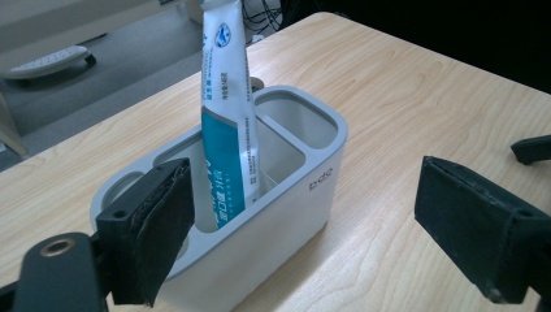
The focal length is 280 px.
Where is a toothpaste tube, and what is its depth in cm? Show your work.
Location: (228, 116)
Endpoints: (201, 115), (254, 110)
Span in pixels = √((254 - 201)² + (115 - 110)²) = 53 px
True span ≈ 3.1 cm
Depth = focal length × true span / span in pixels = 280 × 3.1 / 53 = 16.4 cm
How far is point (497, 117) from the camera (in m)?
0.324
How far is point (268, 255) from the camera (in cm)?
19.4
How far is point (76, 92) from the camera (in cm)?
143.0
